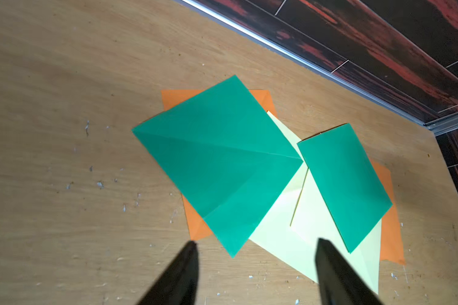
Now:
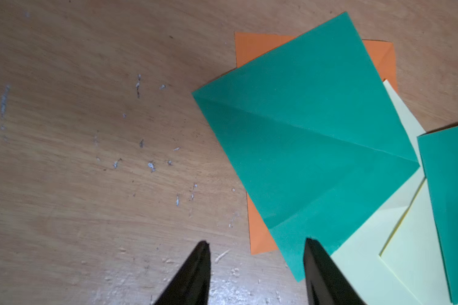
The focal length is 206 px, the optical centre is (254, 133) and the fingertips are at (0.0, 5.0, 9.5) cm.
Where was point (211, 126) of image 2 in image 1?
[148, 150]
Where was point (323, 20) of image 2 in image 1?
[221, 80]
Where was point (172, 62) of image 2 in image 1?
[114, 110]
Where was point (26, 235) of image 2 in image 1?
out of view
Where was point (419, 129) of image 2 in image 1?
[297, 139]
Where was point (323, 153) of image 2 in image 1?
[234, 160]
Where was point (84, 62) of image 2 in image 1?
[40, 115]
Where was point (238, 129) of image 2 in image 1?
[169, 151]
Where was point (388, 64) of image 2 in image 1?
[268, 102]
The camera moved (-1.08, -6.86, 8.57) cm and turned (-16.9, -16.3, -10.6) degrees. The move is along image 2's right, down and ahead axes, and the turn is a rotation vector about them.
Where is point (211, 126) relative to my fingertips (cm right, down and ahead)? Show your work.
Same point in image 1: (148, 150)
Lens distortion: small
With the camera's turn undone = (148, 150) rotated by (16.9, 16.3, 10.6) degrees = (216, 76)
Parallax in y = 76 - 126 = -50 px
Pixels from centre = 76 - 133 = -57 px
Depth = (focal length × move down - pixels from centre × move ahead) / parallax = (206 × (-6.86) - (-57) × 8.57) / (-50) = (-1413.16 - (-488.49)) / (-50) = -924.67 / (-50) = 18.5 cm
Right of the camera = (x - centre x) × depth / focal length = (211 - 254) × 18.5 / 206 = -3.9 cm
Down from the camera = (y - centre y) × depth / focal length = (126 - 133) × 18.5 / 206 = -0.6 cm
Offset = (right, down, depth) - fingertips = (-3.9, -0.6, 18.5) - (0.0, 5.0, 9.5) = (-3.9, -5.6, 9.0) cm
Is that point where the fingertips would close? no
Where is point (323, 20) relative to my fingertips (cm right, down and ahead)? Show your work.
Same point in image 1: (221, 80)
Lens distortion: small, but non-square pixels can throw off triangulation
Depth by eye ≈ 22.1 cm
Right of the camera ≈ 7.5 cm
Down from the camera ≈ -11.4 cm
Offset = (right, down, depth) - fingertips = (7.5, -11.4, 22.1) - (0.0, 5.0, 9.5) = (7.5, -16.4, 12.6) cm
Is that point where the fingertips would close? no
